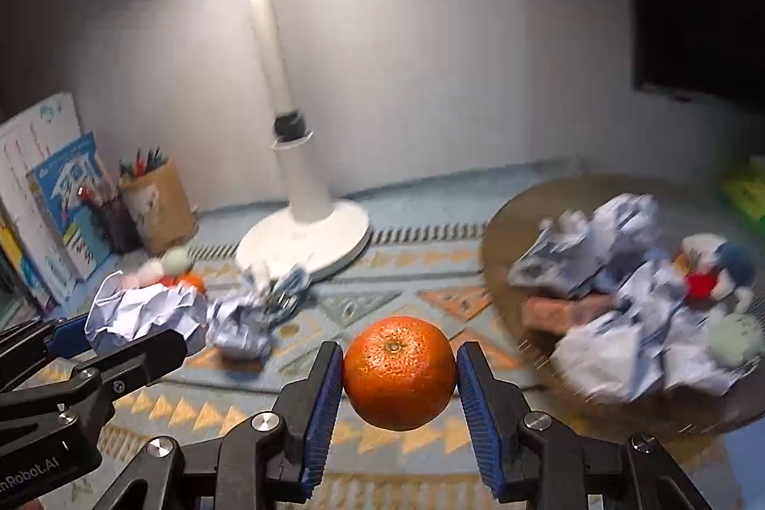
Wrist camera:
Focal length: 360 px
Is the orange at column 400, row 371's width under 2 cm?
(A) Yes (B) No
(B) No
